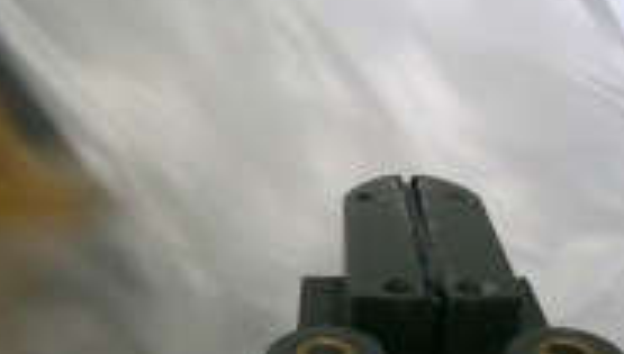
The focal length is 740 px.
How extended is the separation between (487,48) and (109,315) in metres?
0.113

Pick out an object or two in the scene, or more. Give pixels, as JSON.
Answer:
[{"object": "film", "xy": [325, 15]}]

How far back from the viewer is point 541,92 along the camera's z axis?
0.577 ft

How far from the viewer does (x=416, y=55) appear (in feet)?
0.620

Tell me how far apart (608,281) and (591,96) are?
0.174ft

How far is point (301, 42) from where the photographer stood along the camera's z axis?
19.6cm

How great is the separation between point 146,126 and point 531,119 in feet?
0.301

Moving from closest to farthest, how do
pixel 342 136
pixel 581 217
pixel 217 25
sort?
pixel 581 217 < pixel 342 136 < pixel 217 25

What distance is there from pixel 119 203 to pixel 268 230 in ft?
0.107

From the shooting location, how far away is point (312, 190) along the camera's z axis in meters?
0.168

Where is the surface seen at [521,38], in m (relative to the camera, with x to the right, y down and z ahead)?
(0.054, -0.036, 0.188)

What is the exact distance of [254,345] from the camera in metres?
0.136

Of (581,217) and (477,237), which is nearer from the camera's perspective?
(477,237)

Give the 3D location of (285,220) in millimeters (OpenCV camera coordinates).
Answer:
(-6, 10, 163)

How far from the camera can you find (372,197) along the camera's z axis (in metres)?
0.108

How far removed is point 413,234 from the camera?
95mm

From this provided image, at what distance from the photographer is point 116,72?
19.2 cm

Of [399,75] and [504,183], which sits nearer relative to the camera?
[504,183]
